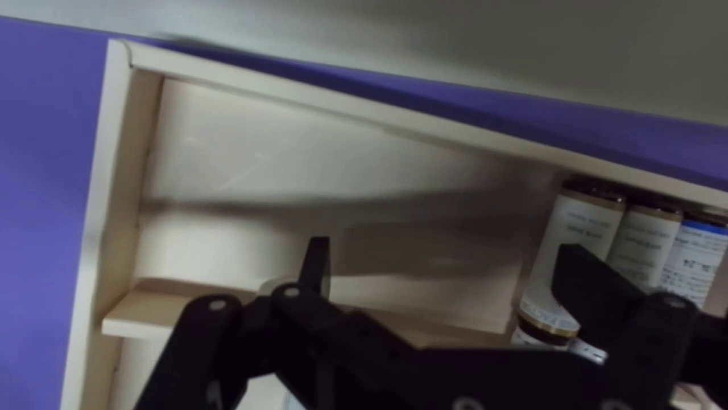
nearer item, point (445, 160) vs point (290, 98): point (290, 98)
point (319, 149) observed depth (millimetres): 157
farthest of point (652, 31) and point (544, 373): point (652, 31)
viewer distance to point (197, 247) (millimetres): 158
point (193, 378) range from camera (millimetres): 83
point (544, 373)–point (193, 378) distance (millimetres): 72
